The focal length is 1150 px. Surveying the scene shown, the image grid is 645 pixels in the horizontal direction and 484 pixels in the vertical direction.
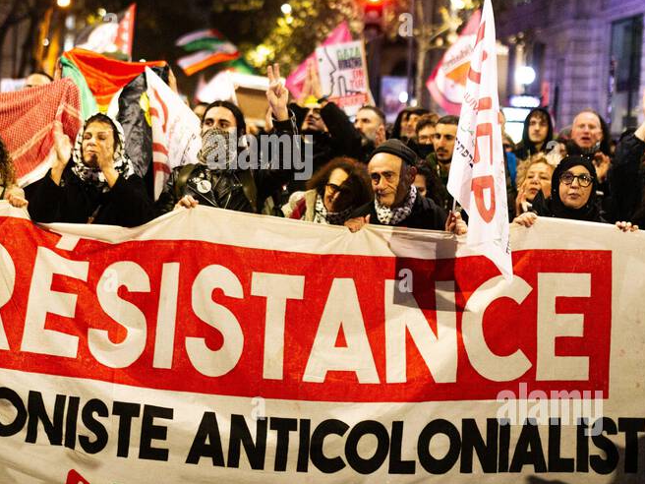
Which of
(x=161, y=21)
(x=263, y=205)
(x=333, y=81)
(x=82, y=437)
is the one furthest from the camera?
(x=161, y=21)

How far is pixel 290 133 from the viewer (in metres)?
7.77

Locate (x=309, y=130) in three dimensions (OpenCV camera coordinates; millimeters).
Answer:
(-97, -812, 8327)

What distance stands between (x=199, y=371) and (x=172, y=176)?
3.25 metres

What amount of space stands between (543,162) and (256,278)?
277cm

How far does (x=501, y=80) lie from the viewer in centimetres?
4267

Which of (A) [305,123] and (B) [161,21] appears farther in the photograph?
(B) [161,21]

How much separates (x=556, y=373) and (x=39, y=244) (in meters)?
2.28

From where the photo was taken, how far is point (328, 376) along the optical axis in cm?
484

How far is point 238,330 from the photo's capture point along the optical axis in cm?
486

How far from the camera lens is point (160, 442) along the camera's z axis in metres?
4.73

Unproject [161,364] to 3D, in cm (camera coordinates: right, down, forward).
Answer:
(-68, 51, 482)

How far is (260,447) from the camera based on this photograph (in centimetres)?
475

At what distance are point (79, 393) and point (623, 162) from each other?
15.7 feet

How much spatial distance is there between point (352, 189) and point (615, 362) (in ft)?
4.91

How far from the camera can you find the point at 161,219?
4.96m

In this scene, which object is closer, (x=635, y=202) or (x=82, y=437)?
(x=82, y=437)

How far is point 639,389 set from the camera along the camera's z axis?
4.95 m

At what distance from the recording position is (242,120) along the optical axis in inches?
291

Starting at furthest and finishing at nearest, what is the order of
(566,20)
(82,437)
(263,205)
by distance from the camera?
(566,20) > (263,205) > (82,437)

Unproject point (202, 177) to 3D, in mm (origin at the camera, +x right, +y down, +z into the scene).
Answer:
(-688, -368, 6518)

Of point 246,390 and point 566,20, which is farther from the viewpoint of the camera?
point 566,20

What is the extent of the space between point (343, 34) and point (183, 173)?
7.51 m
